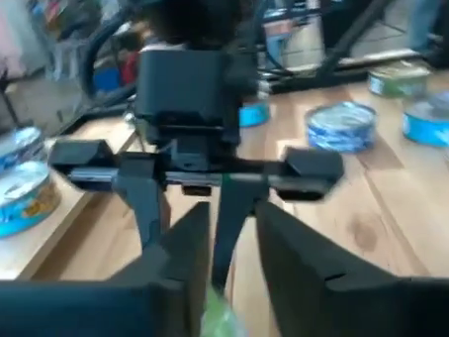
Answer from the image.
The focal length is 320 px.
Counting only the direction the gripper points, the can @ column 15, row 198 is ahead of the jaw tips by 163 mm.
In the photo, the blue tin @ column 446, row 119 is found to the right of the gripper.
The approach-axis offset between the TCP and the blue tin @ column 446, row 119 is 252 mm.
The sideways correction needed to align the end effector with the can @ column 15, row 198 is 185 mm left.
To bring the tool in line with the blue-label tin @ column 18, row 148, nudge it left.
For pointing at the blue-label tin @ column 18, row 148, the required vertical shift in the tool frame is down.
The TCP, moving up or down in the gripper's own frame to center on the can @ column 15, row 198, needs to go 75 mm down.
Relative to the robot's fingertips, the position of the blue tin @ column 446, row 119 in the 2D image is higher.
